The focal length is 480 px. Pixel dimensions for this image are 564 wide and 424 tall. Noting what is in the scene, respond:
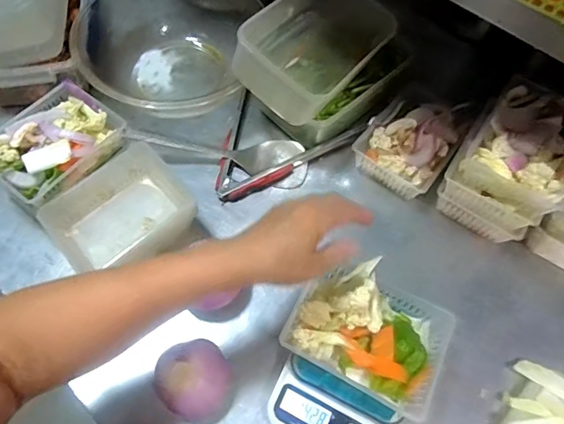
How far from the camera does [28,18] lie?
63.2cm

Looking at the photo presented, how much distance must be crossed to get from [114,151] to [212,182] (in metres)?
0.140

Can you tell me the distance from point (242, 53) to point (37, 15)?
30.9cm

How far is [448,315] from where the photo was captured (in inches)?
21.66

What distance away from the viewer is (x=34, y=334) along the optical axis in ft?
1.128

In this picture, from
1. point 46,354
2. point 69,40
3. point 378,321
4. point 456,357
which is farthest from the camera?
point 69,40

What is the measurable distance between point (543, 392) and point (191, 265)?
0.441m

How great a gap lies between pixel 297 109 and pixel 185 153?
169 millimetres

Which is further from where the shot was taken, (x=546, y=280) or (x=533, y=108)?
(x=546, y=280)

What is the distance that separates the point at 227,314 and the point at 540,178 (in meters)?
0.392

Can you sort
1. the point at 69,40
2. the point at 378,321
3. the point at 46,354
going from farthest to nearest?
the point at 69,40
the point at 378,321
the point at 46,354

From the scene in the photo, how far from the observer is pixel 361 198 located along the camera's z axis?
68.4 cm

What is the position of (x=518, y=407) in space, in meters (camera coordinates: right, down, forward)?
(0.261, 0.213, 0.574)

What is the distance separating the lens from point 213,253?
0.414 m

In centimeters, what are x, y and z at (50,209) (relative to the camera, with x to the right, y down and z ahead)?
(-28.0, -0.4, 56.2)

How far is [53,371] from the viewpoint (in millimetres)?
370

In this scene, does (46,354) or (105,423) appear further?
(105,423)

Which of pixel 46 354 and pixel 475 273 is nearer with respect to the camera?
pixel 46 354

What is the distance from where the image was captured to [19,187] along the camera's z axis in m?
0.555

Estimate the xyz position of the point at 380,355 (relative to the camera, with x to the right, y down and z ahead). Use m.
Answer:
(0.099, 0.143, 0.513)

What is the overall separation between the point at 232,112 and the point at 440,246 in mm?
359

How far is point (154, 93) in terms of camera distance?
73.7cm

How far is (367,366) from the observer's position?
508 mm
